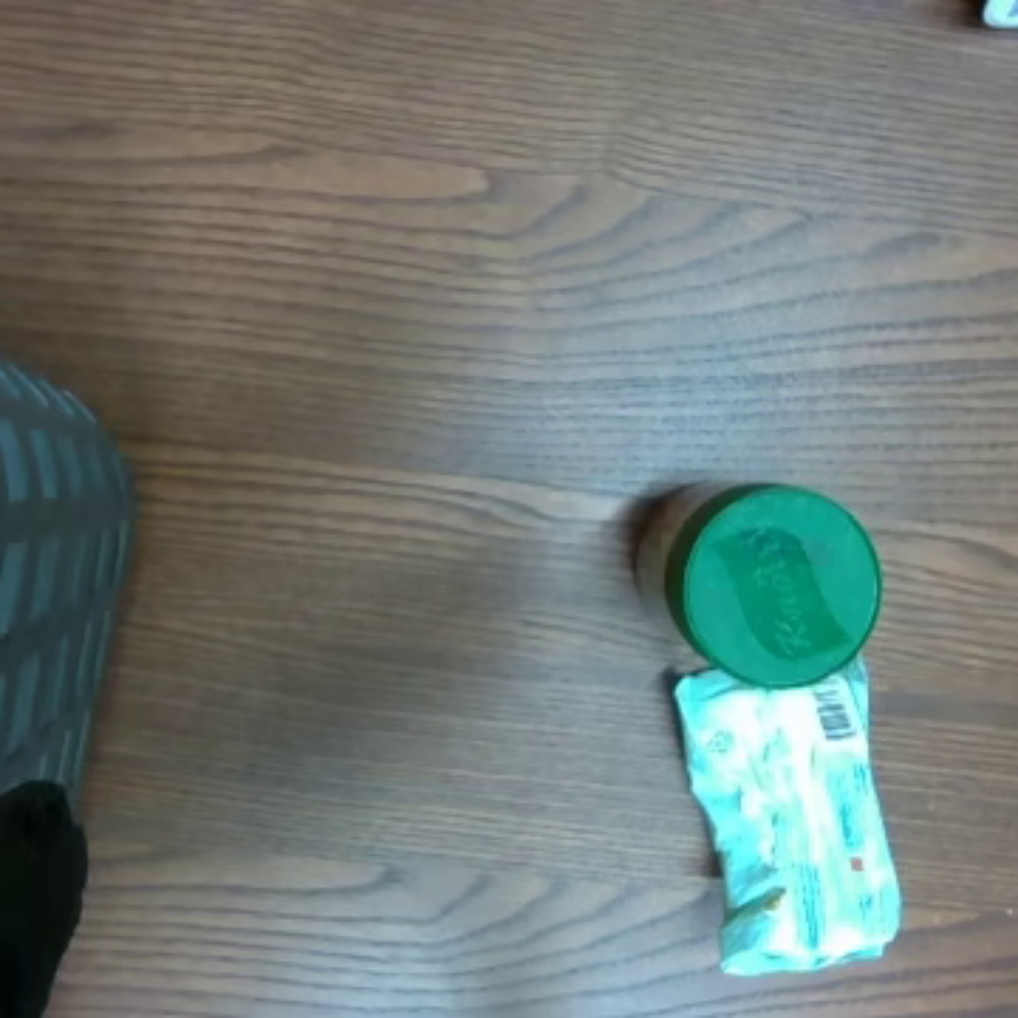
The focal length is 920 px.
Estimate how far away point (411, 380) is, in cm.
36.9
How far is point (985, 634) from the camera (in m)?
0.385
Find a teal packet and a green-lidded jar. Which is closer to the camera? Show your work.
Teal packet: at (773, 739), depth ≈ 35.7 cm
Green-lidded jar: at (762, 575), depth ≈ 29.4 cm
Depths: 29.4 < 35.7
Closer to the camera: green-lidded jar
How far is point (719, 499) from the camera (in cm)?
30.5
